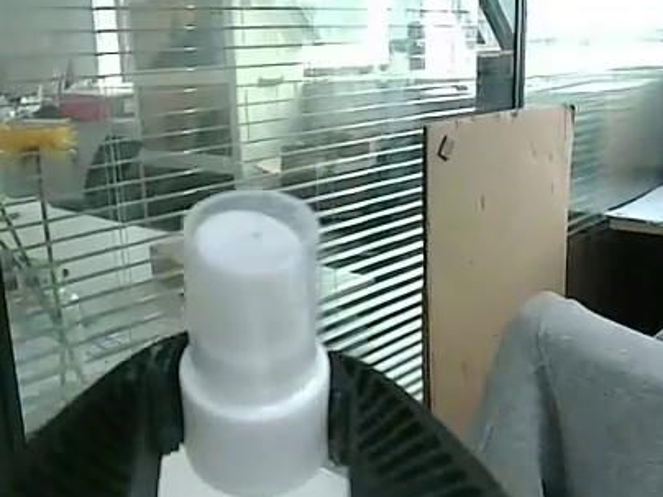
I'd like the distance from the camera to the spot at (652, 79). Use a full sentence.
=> The camera sees the spot at (652, 79) at a depth of 1.696 m.
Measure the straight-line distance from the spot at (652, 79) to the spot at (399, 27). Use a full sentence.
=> The actual distance between the spot at (652, 79) and the spot at (399, 27) is close to 0.887 m.
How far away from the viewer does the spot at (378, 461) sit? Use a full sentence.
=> In this image, the depth of the spot at (378, 461) is roughly 0.100 m.
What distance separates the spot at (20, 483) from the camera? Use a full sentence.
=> Along the camera's viewing axis, the spot at (20, 483) is 0.092 m out.
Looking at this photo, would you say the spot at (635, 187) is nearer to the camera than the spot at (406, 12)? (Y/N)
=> N
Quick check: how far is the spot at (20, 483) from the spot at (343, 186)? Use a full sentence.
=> The distance separating the spot at (20, 483) and the spot at (343, 186) is roughly 0.944 m.
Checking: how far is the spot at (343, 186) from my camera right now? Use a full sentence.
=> From the viewpoint of this photo, the spot at (343, 186) is 1.026 m away.
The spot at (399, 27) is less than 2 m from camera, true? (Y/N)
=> Y
